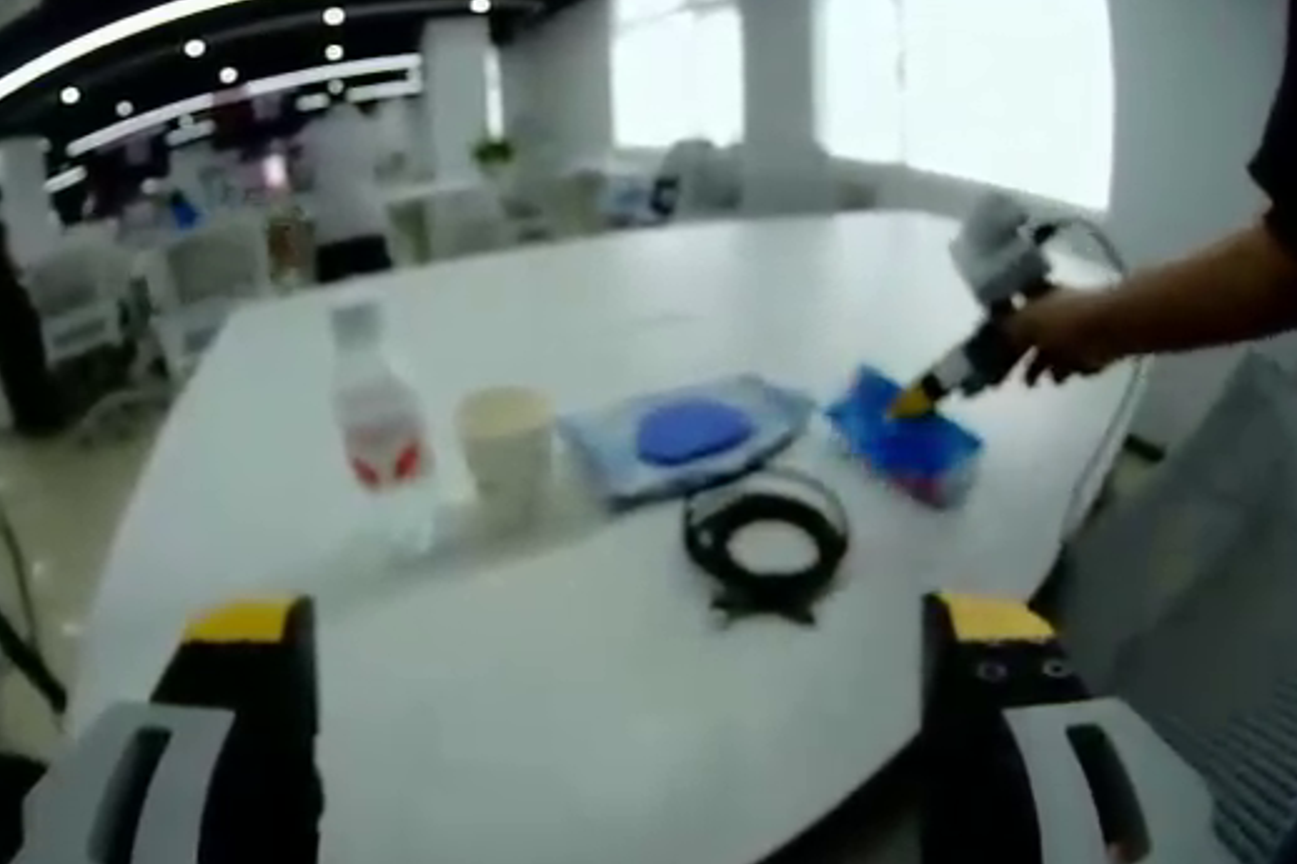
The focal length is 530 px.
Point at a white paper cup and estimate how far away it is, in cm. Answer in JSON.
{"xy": [504, 424], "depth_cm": 34.3}
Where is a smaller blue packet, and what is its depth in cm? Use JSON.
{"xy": [927, 457], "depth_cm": 36.2}
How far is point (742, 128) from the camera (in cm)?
321.6
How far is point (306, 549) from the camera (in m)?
0.33
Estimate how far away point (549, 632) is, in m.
0.28
